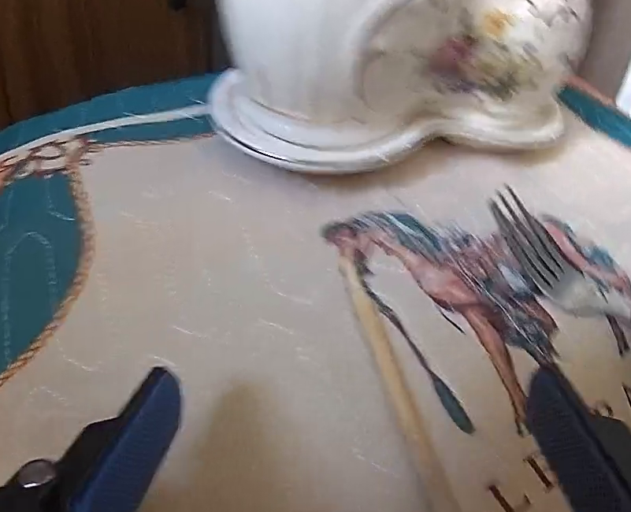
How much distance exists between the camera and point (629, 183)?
232 mm

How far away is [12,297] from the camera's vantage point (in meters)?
0.150

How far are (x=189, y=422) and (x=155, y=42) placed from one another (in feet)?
1.154

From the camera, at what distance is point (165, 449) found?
0.102m

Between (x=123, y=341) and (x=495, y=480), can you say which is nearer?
(x=495, y=480)

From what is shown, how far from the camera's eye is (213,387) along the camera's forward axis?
0.140 m

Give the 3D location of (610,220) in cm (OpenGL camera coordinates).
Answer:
(14.6, 1.7, -20.8)

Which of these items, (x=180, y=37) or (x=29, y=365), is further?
(x=180, y=37)

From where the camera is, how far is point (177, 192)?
19.5cm

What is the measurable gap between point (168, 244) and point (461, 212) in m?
0.122

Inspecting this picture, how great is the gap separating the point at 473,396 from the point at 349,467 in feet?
0.153

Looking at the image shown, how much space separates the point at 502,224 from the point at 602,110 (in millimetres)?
174

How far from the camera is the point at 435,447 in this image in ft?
0.431

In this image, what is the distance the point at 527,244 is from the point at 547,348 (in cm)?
5.3

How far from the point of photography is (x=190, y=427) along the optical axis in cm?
13.0

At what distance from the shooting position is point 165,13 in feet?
1.186

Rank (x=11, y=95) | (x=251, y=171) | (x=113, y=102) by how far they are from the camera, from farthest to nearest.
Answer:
(x=11, y=95) > (x=113, y=102) > (x=251, y=171)

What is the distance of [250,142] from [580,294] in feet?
0.484

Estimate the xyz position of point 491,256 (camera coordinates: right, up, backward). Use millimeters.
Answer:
(70, 0, -186)

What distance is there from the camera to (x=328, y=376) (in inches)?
5.76

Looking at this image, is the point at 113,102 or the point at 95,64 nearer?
the point at 113,102

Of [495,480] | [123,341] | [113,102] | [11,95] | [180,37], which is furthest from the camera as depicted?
[180,37]

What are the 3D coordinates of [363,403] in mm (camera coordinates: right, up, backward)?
(14, -44, -140)
